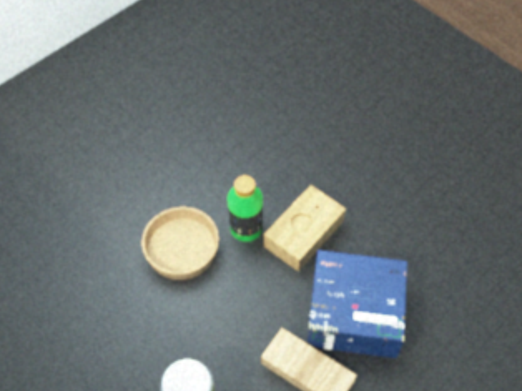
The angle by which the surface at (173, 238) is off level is 0°.
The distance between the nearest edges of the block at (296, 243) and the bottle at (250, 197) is 18 millimeters.
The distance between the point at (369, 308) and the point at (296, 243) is 158 millimeters.
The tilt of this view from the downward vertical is 32°.
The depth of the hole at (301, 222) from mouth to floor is 7 millimeters.
